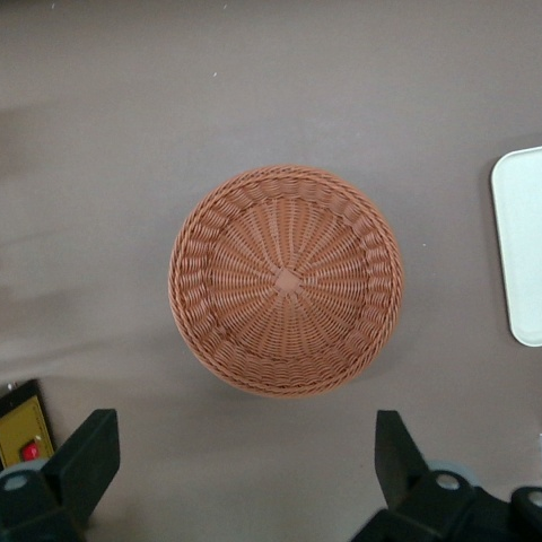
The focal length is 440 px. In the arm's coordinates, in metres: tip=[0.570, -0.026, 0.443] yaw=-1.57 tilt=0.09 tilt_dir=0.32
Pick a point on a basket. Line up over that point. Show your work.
Basket: at (285, 280)
Spot straight below the gripper: (281, 289)
Offset right in the image ≈ 0.006 m
Offset up in the image ≈ 0.012 m
Image right, in the arm's axes = (cos(yaw), sin(yaw)) = (cos(-1.57), sin(-1.57)) = (0.001, -1.000)
Image up, in the arm's axes = (-sin(yaw), cos(yaw)) = (1.000, 0.001)
Move = offset right × image right + offset up × image up = 0.006 × (0.001, -1.000) + 0.012 × (1.000, 0.001) = (0.012, -0.006) m
New position = tip + move = (0.570, -0.026) + (0.012, -0.006) = (0.582, -0.032) m
Distance to move = √(0.012² + (-0.006)²) = 0.013 m
Lined up already (within 0.02 m)? 0.013 < 0.02, so yes
